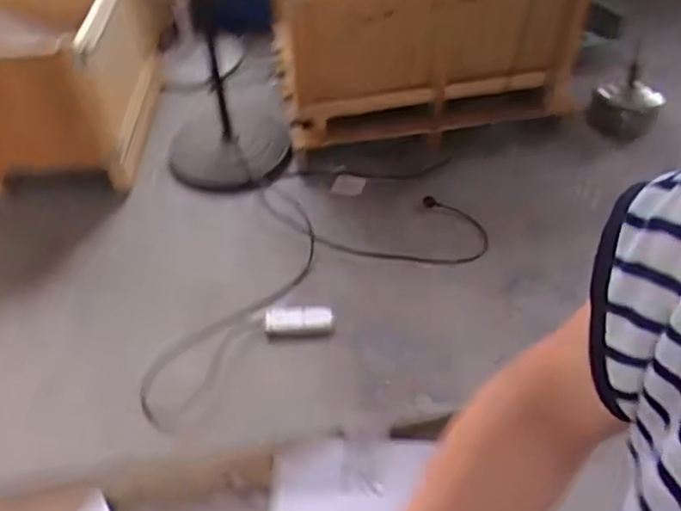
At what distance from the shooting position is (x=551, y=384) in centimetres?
40.9

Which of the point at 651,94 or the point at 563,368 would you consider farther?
the point at 651,94

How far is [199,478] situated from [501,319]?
1496 mm

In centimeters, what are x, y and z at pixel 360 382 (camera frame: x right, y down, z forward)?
(5.6, 34.9, 178.5)

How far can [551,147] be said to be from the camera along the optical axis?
99.98 inches

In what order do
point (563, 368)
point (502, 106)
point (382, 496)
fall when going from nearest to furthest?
point (563, 368) < point (382, 496) < point (502, 106)

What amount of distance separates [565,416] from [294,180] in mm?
1947

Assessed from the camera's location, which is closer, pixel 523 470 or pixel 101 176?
pixel 523 470

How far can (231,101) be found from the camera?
2.596m

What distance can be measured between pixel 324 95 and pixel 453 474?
2.050 m

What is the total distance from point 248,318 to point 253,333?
14.3cm

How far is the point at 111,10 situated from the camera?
1505mm

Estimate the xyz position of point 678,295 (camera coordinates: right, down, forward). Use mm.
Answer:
(142, 17, 272)

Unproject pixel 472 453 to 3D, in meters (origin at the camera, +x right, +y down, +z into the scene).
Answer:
(0.084, 0.127, 0.414)

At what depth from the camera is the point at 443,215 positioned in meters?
2.352

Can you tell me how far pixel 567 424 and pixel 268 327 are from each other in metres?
1.436

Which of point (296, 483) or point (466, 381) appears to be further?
point (466, 381)

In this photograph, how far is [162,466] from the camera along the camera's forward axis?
60.1 cm

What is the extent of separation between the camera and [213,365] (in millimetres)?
1696

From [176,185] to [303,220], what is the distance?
510mm

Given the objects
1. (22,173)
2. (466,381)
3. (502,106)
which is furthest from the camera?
(502,106)

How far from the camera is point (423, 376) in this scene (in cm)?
179.7

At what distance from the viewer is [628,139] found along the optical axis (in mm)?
2539
